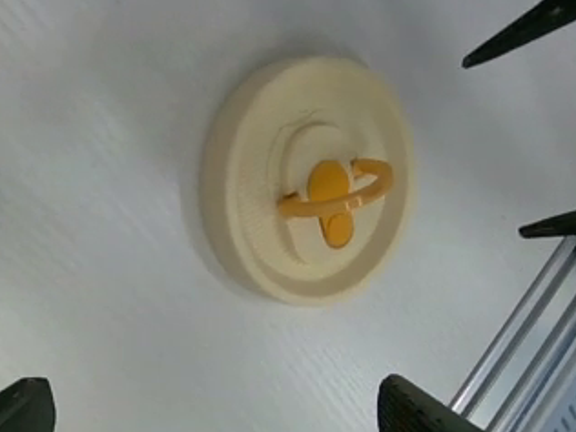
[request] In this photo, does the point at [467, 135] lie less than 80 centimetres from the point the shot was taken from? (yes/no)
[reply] yes
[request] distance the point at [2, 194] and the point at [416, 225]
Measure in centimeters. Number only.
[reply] 23.1
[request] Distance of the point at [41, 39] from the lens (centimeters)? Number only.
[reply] 26.7
